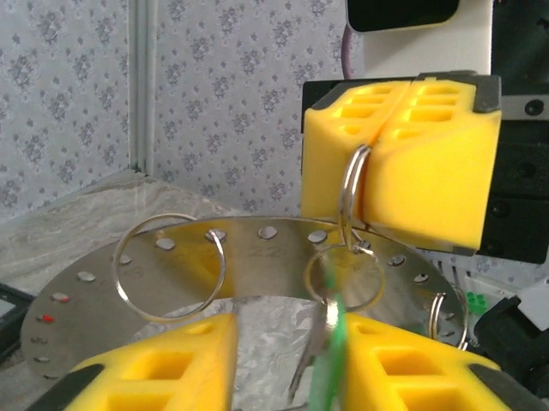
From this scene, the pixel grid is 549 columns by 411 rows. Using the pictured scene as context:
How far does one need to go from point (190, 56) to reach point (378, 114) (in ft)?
2.377

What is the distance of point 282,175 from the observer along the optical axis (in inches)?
29.89

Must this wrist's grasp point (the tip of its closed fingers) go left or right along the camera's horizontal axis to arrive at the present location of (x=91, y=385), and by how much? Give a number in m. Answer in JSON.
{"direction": "left", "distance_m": 0.034}

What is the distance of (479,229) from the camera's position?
82 mm

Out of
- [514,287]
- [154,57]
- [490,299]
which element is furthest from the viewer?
[154,57]

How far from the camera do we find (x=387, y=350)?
70mm

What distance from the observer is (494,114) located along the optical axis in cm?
7.9

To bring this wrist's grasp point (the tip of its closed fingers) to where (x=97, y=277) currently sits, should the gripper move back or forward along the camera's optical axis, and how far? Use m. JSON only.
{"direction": "forward", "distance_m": 0.019}

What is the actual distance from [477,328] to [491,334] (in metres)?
0.021

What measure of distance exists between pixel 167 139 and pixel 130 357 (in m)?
0.814

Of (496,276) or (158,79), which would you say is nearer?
(496,276)

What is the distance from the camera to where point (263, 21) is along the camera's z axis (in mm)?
642

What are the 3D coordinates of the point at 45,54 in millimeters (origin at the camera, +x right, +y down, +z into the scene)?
(-388, -252, 553)

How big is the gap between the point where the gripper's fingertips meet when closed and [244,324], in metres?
0.404

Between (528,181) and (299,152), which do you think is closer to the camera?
(528,181)

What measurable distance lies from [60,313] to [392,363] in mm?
110

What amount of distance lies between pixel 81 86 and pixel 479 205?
73.6 cm

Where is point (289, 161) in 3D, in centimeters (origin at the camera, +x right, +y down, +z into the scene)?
(2.4, -9.8, 74.0)

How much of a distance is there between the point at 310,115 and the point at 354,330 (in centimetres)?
5.8

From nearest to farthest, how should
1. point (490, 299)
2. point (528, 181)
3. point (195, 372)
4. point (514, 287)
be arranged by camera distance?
1. point (195, 372)
2. point (528, 181)
3. point (490, 299)
4. point (514, 287)

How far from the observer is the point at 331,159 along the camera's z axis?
8.2 cm

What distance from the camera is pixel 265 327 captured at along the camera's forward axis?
0.473 meters

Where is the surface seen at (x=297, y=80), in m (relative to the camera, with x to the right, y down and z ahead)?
(0.037, -0.249, 0.667)

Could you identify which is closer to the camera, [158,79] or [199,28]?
[199,28]

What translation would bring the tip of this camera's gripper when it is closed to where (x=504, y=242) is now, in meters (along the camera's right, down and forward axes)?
(0.085, -0.021, 0.034)

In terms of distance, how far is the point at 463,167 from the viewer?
0.076 meters

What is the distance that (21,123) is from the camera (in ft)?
1.807
